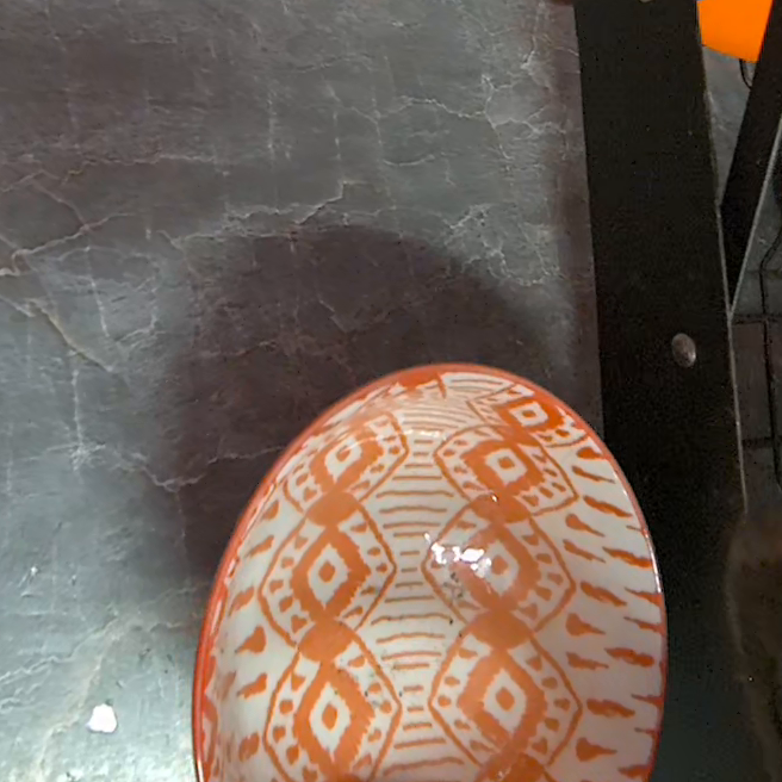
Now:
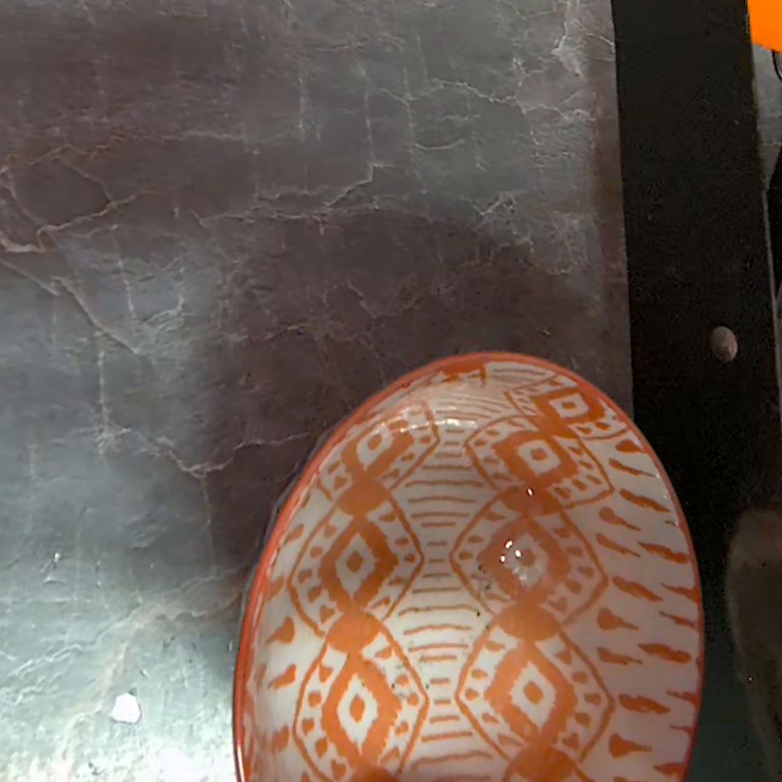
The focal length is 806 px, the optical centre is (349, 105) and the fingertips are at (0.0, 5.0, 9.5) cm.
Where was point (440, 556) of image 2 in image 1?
[412, 565]
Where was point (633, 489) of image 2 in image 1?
[595, 495]
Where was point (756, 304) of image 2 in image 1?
[711, 311]
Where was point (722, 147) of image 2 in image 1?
[678, 158]
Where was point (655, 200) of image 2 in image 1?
[615, 211]
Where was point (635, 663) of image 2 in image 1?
[602, 667]
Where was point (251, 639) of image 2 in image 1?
[211, 649]
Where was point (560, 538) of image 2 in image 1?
[530, 545]
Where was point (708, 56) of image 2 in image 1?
[663, 69]
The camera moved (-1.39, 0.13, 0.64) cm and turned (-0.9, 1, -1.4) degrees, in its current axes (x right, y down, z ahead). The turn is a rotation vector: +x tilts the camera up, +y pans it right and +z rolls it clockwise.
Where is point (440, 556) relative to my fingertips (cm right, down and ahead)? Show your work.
Match in image 1: (412, 565)
Lens distortion: small
Without the rotation = (412, 565) rotated by (0.9, -1, 1.4) degrees = (386, 549)
Parallax in x = 386 - 440 = -54 px
Pixels from centre = 386 - 349 = 37 px
Depth = (focal length * move right - pixels from centre * move ahead) / parallax = (806 * (-1.39) - 37 * 0.64) / (-54) = (-1120.34 - 23.68) / (-54) = -1144.02 / (-54) = 21.2 cm
Right of the camera: about 2.4 cm
Down from the camera: about 11.2 cm
From the fingertips = (right, down, depth) - fingertips = (2.4, 11.2, 21.2) - (0.0, 5.0, 9.5) = (2.4, 6.2, 11.7) cm
If I closed now, would that point be between the fingertips? no
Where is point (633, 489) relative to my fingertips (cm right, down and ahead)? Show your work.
Match in image 1: (595, 495)
Lens distortion: small
Without the rotation = (595, 495) rotated by (0.9, -1, 1.4) degrees = (569, 483)
Parallax in x = 569 - 633 = -64 px
Pixels from centre = 569 - 349 = 220 px
Depth = (focal length * move right - pixels from centre * move ahead) / parallax = (806 * (-1.39) - 220 * 0.64) / (-64) = (-1120.34 - 140.8) / (-64) = -1261.14 / (-64) = 19.7 cm
Right of the camera: about 6.9 cm
Down from the camera: about 8.8 cm
From the fingertips = (right, down, depth) - fingertips = (6.9, 8.8, 19.7) - (0.0, 5.0, 9.5) = (6.9, 3.8, 10.2) cm
If I closed now, would that point be between the fingertips? no
